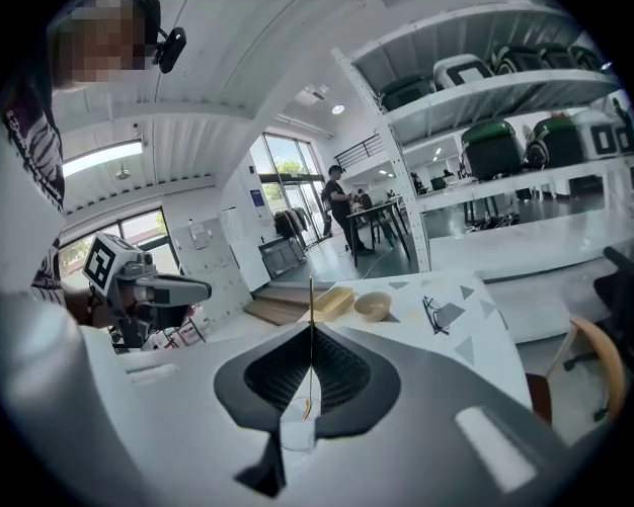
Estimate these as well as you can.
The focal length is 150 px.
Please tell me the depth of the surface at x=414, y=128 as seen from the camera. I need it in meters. 0.62 m
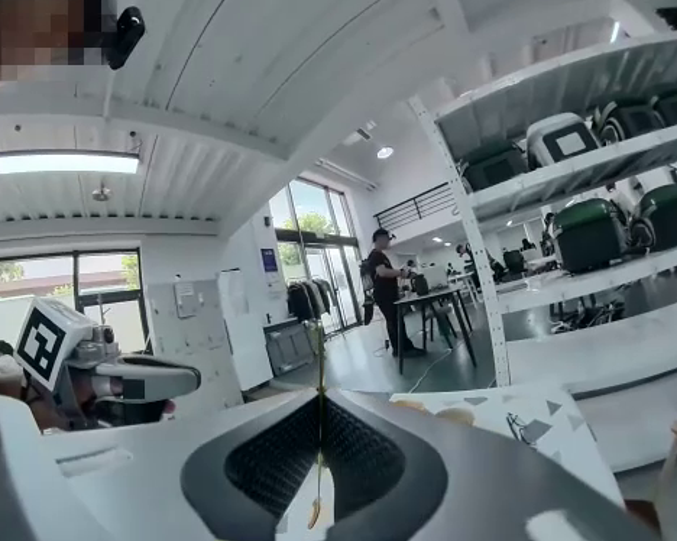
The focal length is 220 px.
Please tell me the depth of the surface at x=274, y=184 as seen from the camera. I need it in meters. 2.39 m
